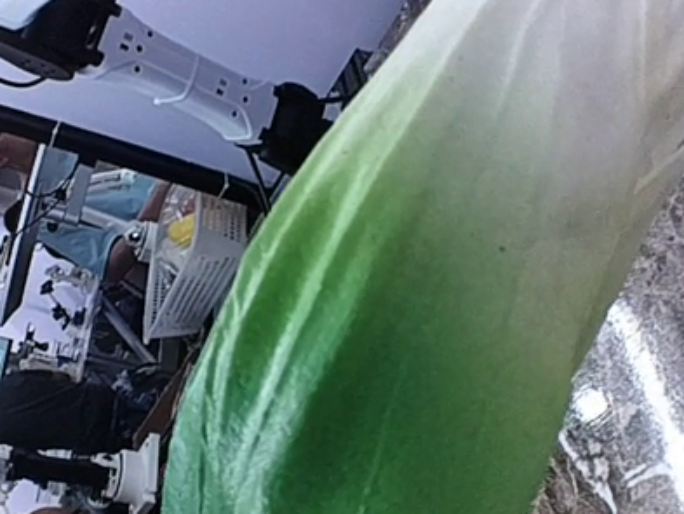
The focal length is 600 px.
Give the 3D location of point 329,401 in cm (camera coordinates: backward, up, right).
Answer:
(-6.3, -1.6, -0.1)

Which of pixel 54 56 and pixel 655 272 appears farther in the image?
pixel 54 56

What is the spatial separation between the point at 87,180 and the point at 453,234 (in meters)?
1.070

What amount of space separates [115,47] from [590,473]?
0.479 metres

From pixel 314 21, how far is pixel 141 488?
0.869 m

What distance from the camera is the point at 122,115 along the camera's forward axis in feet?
2.727

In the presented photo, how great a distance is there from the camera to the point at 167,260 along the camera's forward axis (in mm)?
1061

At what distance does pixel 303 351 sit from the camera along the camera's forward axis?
6.5cm

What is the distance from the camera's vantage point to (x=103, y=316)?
3615 millimetres

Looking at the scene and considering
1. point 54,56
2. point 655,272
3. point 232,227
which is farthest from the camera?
point 232,227

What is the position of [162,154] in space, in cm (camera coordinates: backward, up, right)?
(-89.3, 16.2, -27.8)

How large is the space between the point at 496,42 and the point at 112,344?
3.895m

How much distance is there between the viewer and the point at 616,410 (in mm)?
309

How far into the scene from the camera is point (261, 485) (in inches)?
2.46

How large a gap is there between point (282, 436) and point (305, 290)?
17mm

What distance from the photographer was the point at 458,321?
0.218 ft

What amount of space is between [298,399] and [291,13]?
2.581ft

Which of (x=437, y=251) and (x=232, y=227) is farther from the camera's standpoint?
(x=232, y=227)

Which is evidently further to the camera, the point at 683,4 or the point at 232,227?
the point at 232,227

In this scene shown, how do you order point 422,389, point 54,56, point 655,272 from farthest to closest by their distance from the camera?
point 54,56, point 655,272, point 422,389

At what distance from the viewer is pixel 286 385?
0.065m

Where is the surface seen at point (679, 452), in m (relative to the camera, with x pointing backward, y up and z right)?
(-0.265, -0.098, 0.177)

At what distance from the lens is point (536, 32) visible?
66 millimetres
